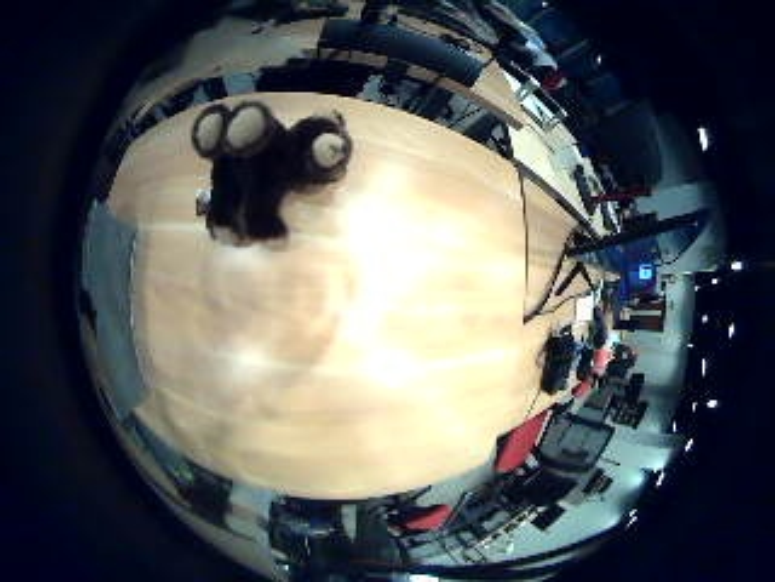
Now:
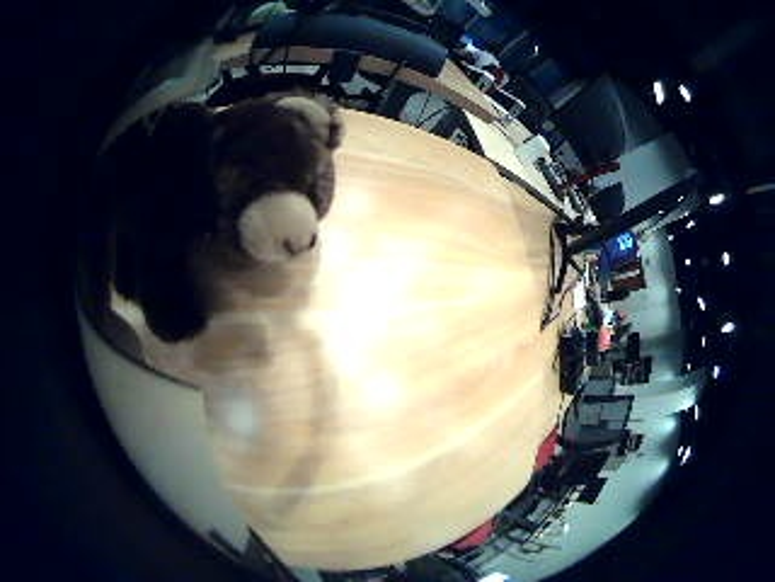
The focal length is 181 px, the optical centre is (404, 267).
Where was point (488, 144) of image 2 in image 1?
[521, 146]
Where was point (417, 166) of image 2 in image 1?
[443, 161]
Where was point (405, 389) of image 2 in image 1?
[400, 308]
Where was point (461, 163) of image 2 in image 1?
[483, 163]
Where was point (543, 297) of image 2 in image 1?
[541, 292]
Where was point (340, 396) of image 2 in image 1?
[358, 299]
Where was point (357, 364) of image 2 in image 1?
[373, 281]
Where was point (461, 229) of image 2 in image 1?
[467, 213]
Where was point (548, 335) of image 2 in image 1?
[536, 327]
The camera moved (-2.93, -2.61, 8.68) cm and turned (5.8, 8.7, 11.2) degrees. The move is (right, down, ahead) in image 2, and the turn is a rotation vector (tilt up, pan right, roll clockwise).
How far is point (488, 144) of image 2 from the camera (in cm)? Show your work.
Match in image 1: (521, 146)
Lens distortion: too large to triangulate
Estimated depth ~ 45.3 cm
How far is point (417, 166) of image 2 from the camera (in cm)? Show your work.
Match in image 1: (443, 161)
Lens distortion: too large to triangulate
Estimated depth ~ 22.4 cm
